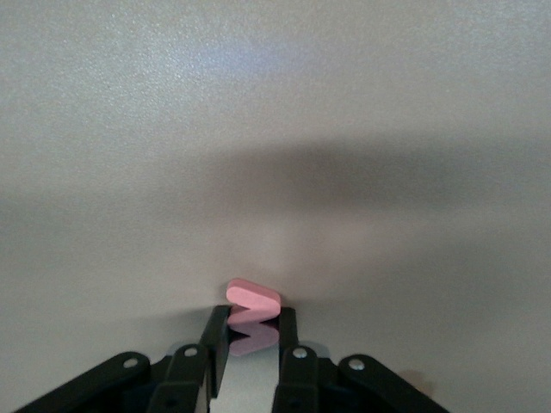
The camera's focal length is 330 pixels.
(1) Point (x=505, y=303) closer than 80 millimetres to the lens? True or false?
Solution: False
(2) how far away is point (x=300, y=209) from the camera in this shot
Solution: 148 millimetres from the camera.
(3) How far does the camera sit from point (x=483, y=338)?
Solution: It's about 161 millimetres away.
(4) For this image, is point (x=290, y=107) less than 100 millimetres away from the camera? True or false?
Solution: False
